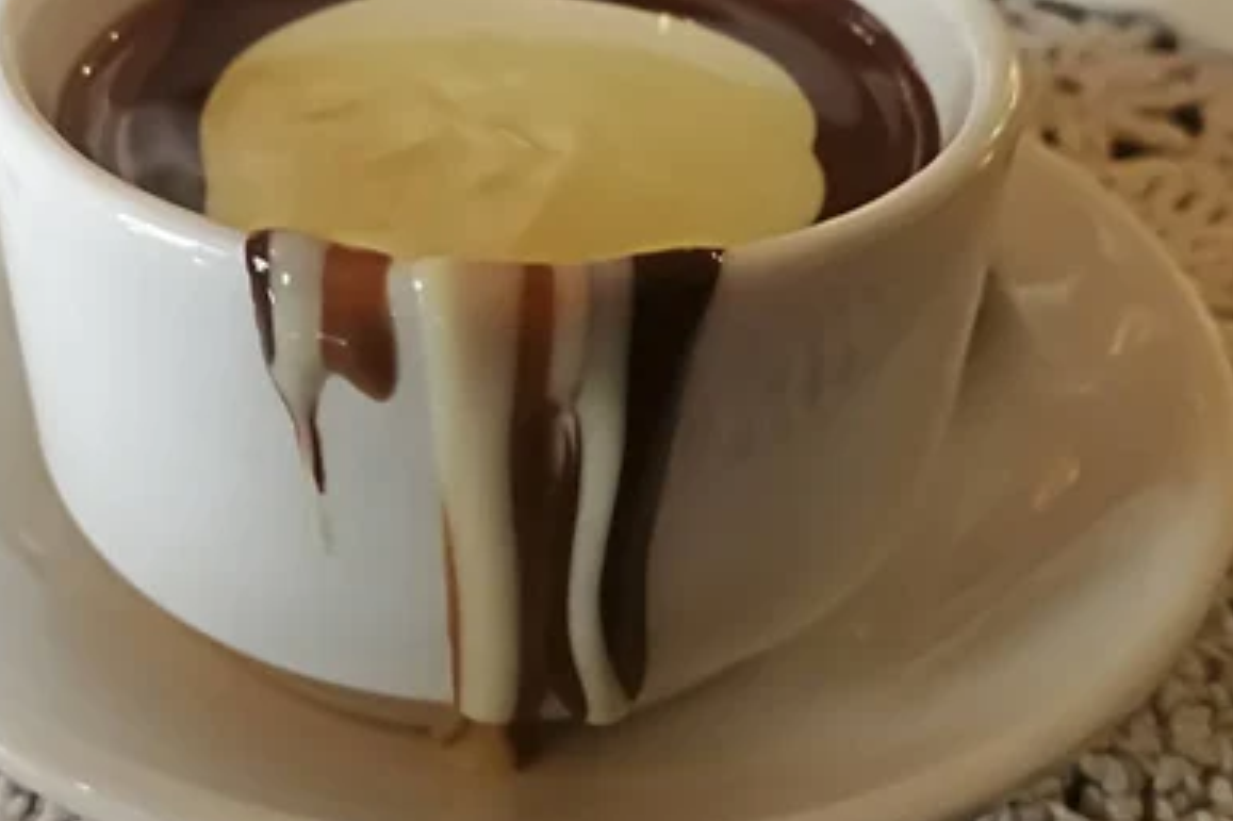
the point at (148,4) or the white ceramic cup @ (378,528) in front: the white ceramic cup @ (378,528)
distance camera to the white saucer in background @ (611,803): 29 centimetres
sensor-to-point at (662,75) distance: 32 centimetres
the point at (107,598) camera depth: 30 centimetres
